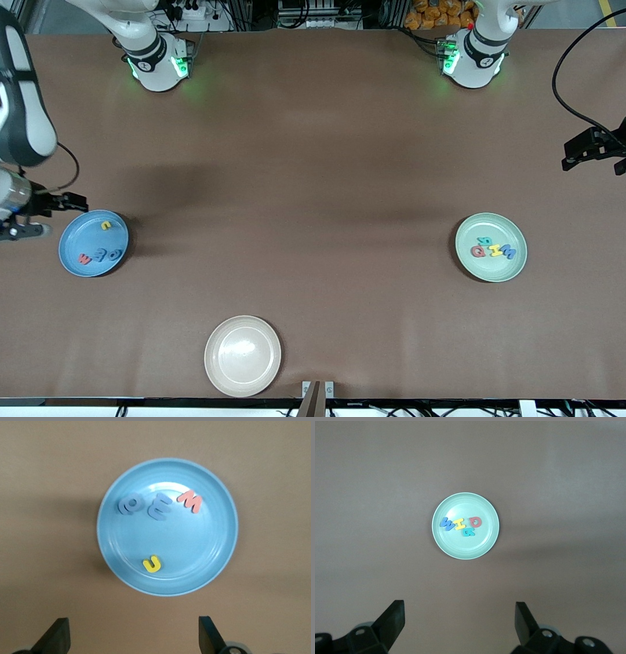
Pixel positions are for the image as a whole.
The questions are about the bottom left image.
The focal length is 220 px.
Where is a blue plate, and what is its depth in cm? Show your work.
Pixel: (193, 548)
Opposite edges: (117, 576), (216, 477)
Size in pixels = sqrt((216 - 117)^2 + (576 - 477)^2) = 140 px
Real size: about 19.7 cm
Depth = focal length * real size / size in pixels = 220 * 19.7 / 140 = 31.0 cm
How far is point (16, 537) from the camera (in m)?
0.340
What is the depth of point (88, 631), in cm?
37.5
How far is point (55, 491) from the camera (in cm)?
32.3
